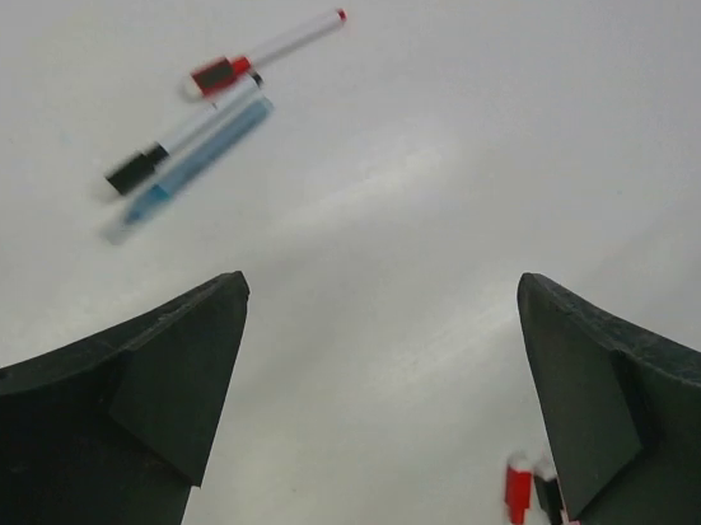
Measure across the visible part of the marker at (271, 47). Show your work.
Actual span ≈ 11.4 cm
Endpoints: (184, 91), (344, 11)
Span in the image = √((344 - 184)² + (91 - 11)²) = 179 px
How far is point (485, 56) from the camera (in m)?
0.361
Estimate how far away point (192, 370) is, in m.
0.110
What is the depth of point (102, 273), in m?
0.265
